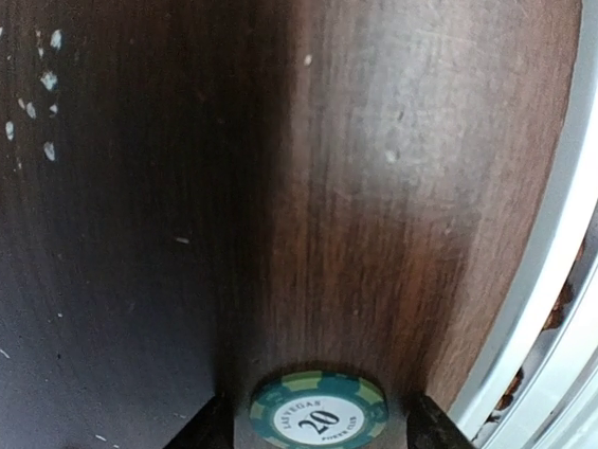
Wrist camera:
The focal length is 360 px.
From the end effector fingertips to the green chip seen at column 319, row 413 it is 0.7 centimetres.
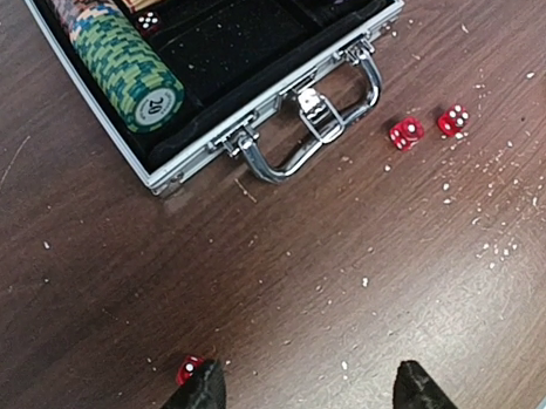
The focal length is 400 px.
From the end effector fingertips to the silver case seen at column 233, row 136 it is 14.4 centimetres.
